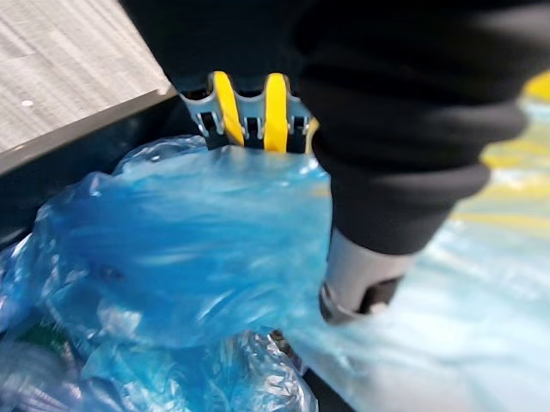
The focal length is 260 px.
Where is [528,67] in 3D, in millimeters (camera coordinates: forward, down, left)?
(40, -22, -38)

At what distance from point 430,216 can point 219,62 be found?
7.0 cm

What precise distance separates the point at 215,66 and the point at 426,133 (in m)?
0.063

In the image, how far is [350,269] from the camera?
0.075 meters

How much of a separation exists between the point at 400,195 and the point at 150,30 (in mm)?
73

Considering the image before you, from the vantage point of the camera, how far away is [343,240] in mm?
71

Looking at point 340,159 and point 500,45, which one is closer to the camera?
point 500,45

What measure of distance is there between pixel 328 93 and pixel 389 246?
1.54 inches

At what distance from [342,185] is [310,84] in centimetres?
2.3

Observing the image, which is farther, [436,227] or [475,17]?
[436,227]

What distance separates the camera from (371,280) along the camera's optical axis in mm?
75

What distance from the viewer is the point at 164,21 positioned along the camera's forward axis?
62 millimetres

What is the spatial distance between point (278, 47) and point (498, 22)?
4.2cm

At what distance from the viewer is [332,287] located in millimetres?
86

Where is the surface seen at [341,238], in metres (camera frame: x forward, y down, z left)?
(0.072, 0.007, -0.016)

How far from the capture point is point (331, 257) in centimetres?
8.1

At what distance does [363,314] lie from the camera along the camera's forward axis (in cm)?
8.9

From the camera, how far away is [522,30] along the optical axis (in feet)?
0.121

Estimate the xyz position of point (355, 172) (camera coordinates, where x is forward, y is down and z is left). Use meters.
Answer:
(0.056, -0.009, -0.016)

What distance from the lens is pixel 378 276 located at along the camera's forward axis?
7.3cm

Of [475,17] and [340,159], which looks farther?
[340,159]
